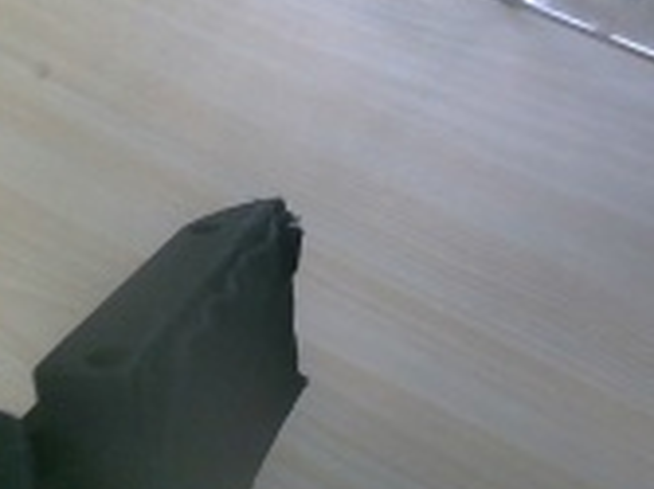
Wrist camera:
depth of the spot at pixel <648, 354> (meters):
0.259
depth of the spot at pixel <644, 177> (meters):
0.262
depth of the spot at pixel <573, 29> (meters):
0.274
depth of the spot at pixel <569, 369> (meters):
0.267
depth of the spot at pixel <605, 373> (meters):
0.263
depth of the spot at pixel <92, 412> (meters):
0.071
